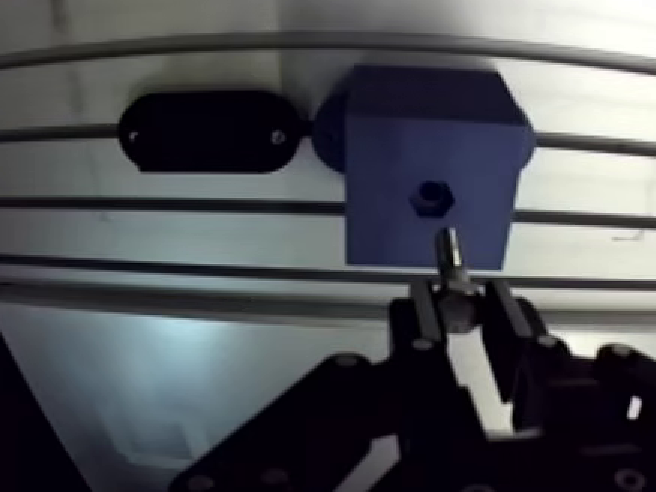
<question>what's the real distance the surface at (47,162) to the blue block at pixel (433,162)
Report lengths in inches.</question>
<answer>It comes to 9.7 inches.</answer>
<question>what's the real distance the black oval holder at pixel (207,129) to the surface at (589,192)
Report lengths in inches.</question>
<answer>It comes to 8.6 inches.</answer>
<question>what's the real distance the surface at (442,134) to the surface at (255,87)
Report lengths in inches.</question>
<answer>It comes to 4.6 inches.</answer>
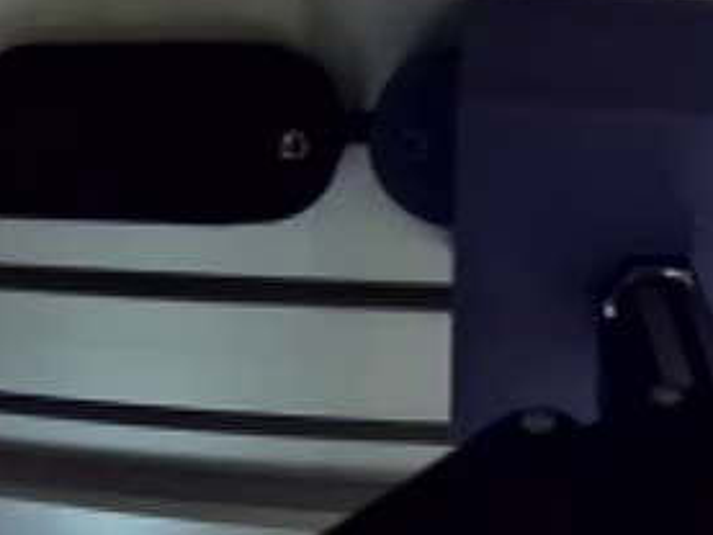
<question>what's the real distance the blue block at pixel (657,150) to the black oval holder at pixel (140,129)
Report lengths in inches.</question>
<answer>It comes to 5.0 inches.</answer>
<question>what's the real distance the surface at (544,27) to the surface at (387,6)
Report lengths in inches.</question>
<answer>It comes to 1.8 inches.</answer>
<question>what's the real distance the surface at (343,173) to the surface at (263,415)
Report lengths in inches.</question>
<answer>It comes to 3.6 inches.</answer>
